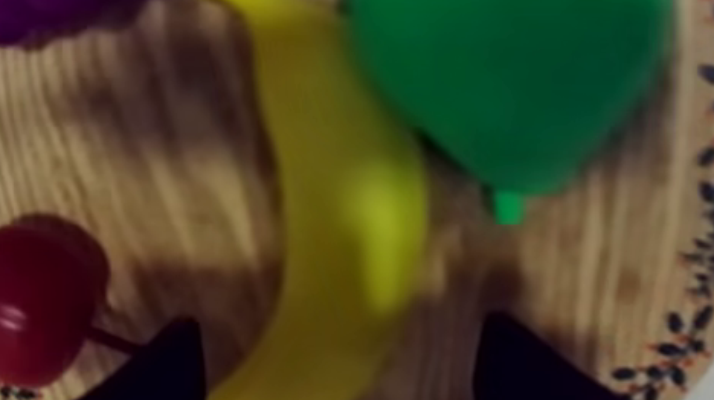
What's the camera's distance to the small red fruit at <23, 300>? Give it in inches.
Roughly 5.6 in.

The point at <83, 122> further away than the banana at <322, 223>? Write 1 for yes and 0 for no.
1

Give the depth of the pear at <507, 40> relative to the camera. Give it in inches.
4.0 in, roughly.

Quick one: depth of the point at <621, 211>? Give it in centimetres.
Depth: 16.5 cm.

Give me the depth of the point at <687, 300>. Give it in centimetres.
About 16.7 cm.

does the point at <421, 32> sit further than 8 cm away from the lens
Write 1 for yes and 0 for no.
1

